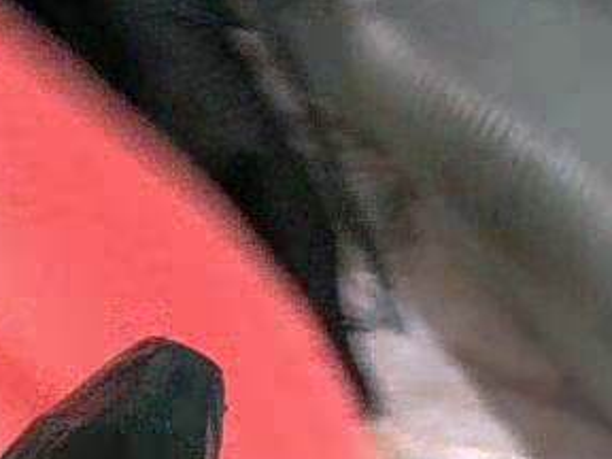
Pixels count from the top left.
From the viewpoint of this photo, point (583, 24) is 768 millimeters away.
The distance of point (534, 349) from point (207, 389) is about 947 millimeters.
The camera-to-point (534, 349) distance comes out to 992 millimeters.
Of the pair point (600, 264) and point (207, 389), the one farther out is point (600, 264).
